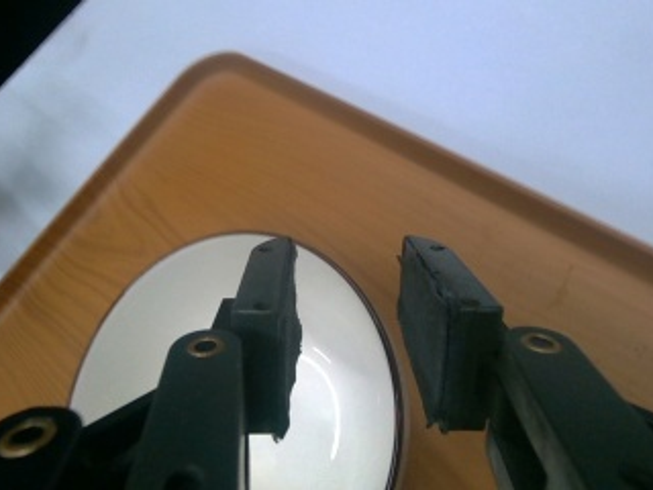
(1) camera-to-spot at (386, 123) minus camera-to-spot at (213, 384)? Answer in a sentence.
Solution: Subtracting the depth of the spot at (213, 384) from that of the spot at (386, 123) gives 0.156 m.
(2) What is the distance between the wooden tray @ (213, 154) and the spot at (300, 470), measured point to point? Reply in plain English.
Solution: Straight-line distance, the wooden tray @ (213, 154) to the spot at (300, 470): 0.177 m.
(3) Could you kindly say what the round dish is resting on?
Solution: A brown wooden tray
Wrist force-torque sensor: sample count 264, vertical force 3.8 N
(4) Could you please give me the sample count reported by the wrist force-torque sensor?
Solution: The wrist force-torque sensor reports a sample count of 264.
(5) What's the range from the camera to the spot at (429, 468)? Answer in a sentence.
Solution: From the look of it, the spot at (429, 468) is 0.164 m from the camera.
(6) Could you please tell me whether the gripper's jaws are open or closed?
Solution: The gripper's jaws are open, with a gap between them.
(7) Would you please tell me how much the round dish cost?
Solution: I'm afraid I can't tell the dish's price from the photo.
